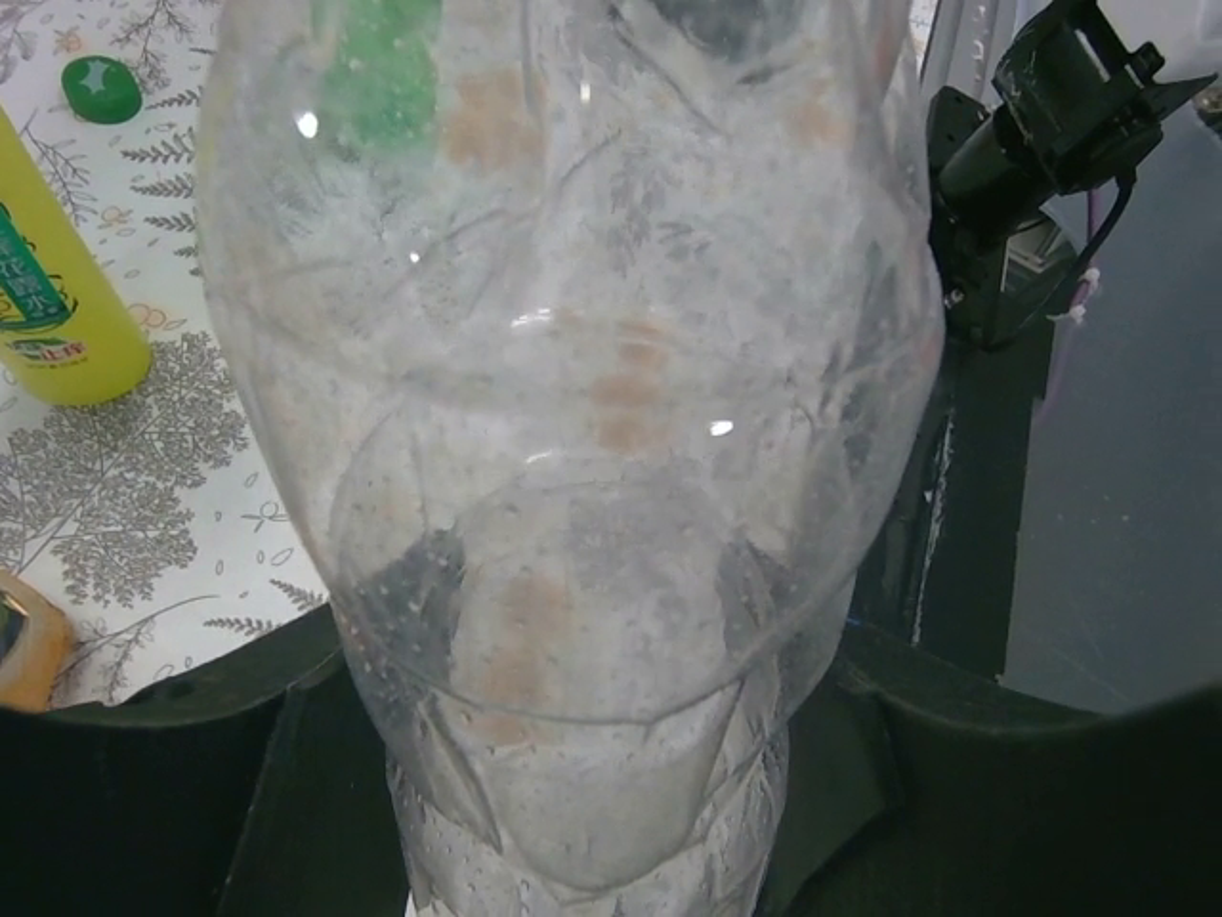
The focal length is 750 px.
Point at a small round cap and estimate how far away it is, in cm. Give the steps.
Pixel: (100, 85)
Endpoints: (101, 56), (101, 123)
Span in the image = 123 - 56 = 67 px
Actual span: about 3.1 cm
Distance from the camera = focal length * actual span / span in the image = 750 * 3.1 / 67 = 34.7 cm
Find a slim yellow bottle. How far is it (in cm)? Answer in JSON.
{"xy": [73, 344], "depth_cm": 26.7}
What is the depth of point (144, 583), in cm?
28.9
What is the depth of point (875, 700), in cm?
7.3
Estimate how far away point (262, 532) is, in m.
0.307
